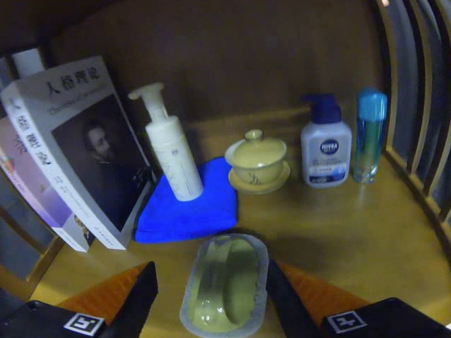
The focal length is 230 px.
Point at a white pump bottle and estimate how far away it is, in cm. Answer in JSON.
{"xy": [174, 148], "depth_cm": 26.4}
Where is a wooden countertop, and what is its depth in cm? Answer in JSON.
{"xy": [358, 244], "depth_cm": 19.5}
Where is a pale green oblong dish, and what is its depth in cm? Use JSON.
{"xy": [225, 287], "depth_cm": 15.0}
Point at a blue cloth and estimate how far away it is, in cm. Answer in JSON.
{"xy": [187, 208], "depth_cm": 28.0}
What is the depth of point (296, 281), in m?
0.111
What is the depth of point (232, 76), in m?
0.289
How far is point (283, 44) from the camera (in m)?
0.248
